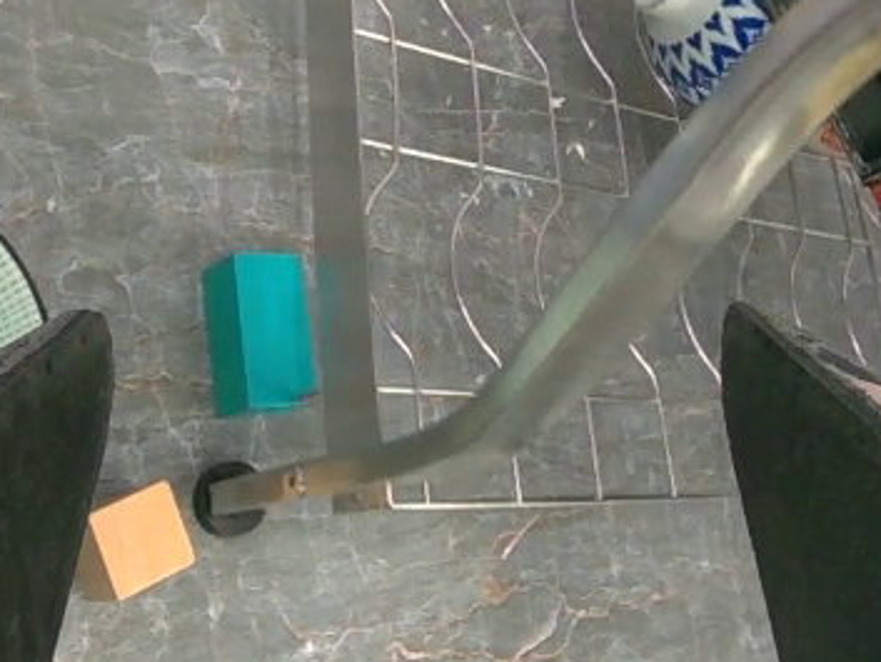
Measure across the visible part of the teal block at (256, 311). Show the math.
Physical size ≈ 5.0 cm
Opposite edges: (250, 254), (267, 410)
Apparent size = √((267 − 250)² + (410 − 254)²) = 157 px
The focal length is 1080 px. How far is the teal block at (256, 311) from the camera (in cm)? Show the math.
Distance from the camera = focal length × physical size / apparent size = 1080 × 5.0 / 157 = 34.4 cm
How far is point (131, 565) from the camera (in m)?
0.296
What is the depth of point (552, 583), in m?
0.411
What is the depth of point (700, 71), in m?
0.438
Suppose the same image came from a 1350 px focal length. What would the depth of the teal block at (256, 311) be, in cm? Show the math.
Distance from the camera = focal length × physical size / apparent size = 1350 × 5.0 / 157 = 43.0 cm
